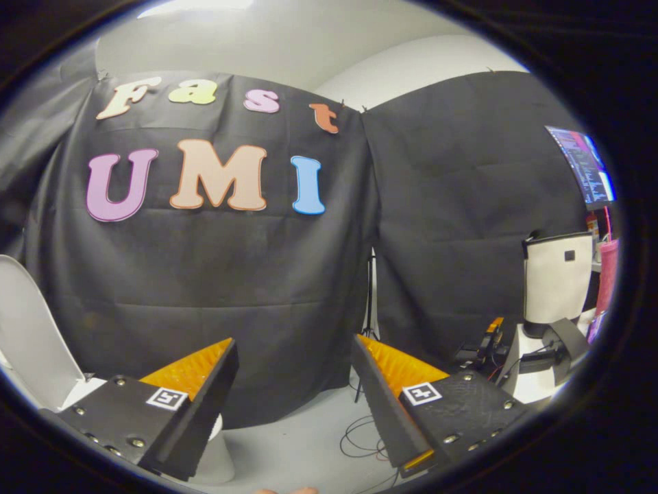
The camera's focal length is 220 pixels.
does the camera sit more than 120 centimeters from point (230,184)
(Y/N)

N

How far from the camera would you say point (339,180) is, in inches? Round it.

~43 inches

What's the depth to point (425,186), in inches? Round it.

~42 inches

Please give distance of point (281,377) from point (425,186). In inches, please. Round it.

~49 inches

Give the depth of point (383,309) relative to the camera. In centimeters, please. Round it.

~111 centimeters

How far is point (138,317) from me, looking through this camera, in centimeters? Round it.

~55 centimeters

